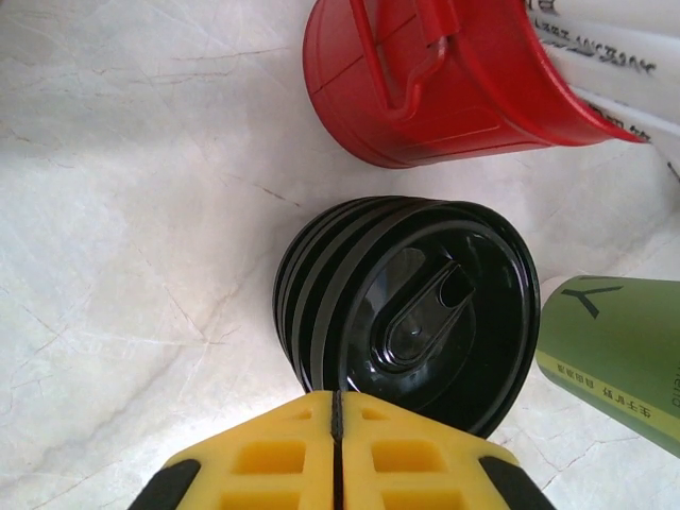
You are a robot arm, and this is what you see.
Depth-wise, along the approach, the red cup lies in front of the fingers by 4.7 centimeters.
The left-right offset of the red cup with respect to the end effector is 2.1 centimeters to the right.
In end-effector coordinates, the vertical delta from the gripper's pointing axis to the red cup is 6.6 centimeters up.
